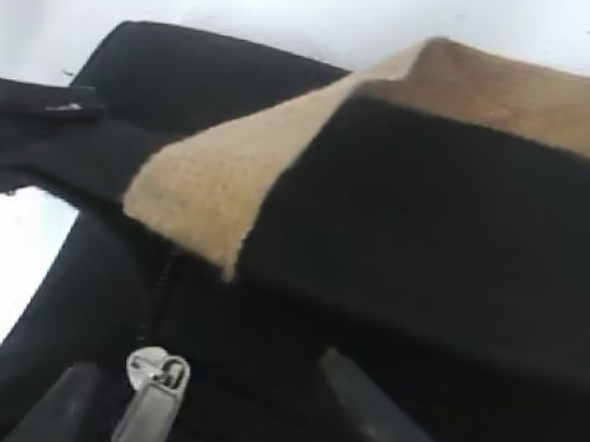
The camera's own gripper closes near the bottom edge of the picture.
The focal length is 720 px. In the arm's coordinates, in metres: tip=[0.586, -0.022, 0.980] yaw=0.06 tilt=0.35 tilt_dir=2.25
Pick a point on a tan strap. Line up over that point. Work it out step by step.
Tan strap: pixel (200, 193)
Where the gripper would land: (226, 392)
Error right in the picture ≈ -0.006 m
Error up in the picture ≈ 0.036 m
Picture right, in the arm's axes = (cos(yaw), sin(yaw)) = (cos(0.06), sin(0.06)) = (0.998, 0.060)
Picture up, in the arm's axes = (-sin(yaw), cos(yaw)) = (-0.060, 0.998)
Move = error right × picture right + error up × picture up = -0.006 × (0.998, 0.060) + 0.036 × (-0.060, 0.998) = (-0.008, 0.036) m
New position = tip + move = (0.586, -0.022) + (-0.008, 0.036) = (0.578, 0.014) m
Length of the move = √((-0.008)² + 0.036²) = 0.037 m
Lined up before the move (within 0.02 m)? 0.037 ≥ 0.02, so no
